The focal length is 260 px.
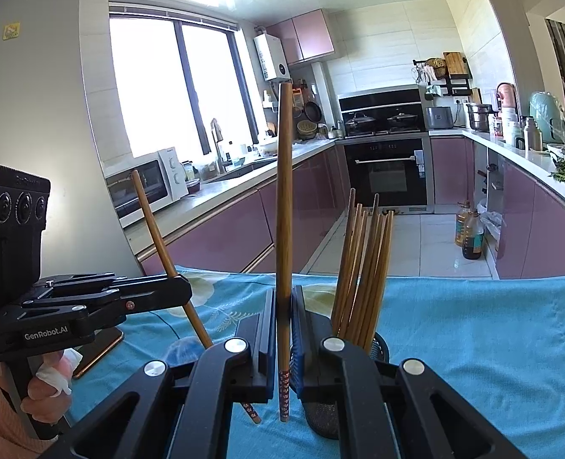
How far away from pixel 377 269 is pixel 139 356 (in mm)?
394

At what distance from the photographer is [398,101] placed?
217.6 centimetres

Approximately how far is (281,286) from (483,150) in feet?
6.09

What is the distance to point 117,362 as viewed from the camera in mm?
337

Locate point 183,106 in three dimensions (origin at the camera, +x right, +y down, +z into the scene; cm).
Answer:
(-71.7, -89.4, 163.8)

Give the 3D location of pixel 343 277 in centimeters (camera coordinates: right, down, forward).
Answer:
(5.2, 4.1, 21.8)

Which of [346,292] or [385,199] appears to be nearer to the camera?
[346,292]

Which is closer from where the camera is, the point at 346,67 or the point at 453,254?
the point at 453,254

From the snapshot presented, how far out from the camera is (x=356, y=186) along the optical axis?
2394 millimetres

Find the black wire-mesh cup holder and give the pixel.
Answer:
[378,347]

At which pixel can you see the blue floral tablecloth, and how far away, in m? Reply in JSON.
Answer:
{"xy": [490, 340], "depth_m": 0.222}

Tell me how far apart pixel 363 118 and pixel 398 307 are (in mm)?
2342

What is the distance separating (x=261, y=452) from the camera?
7.43 inches

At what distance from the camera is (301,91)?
2598 mm

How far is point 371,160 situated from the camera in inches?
87.50

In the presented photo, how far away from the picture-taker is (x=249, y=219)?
1202 mm

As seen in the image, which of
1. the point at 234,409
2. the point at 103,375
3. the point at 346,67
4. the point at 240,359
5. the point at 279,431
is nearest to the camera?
the point at 240,359

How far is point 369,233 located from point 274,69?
254.3cm

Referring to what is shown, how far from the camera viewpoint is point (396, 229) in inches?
81.12
